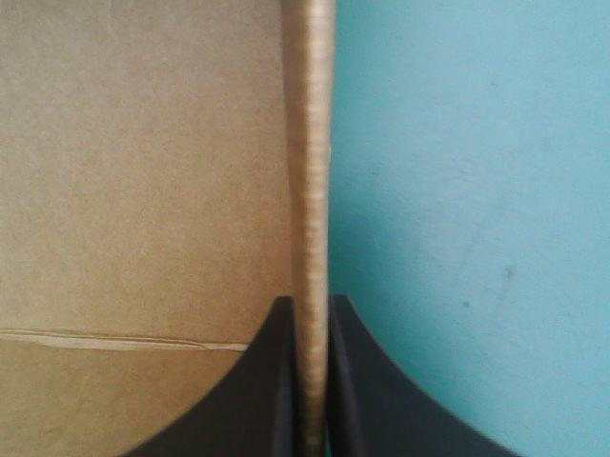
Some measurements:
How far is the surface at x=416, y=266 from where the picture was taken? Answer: Around 357 mm.
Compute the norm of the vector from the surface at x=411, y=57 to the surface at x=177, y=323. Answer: Around 309 mm.
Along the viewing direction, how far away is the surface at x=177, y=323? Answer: Around 172 mm.
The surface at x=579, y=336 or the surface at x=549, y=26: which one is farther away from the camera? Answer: The surface at x=549, y=26.
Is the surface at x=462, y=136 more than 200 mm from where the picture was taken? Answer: Yes.
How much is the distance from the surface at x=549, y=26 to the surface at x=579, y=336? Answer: Around 238 mm.
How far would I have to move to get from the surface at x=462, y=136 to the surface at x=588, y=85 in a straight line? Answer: Around 99 mm.
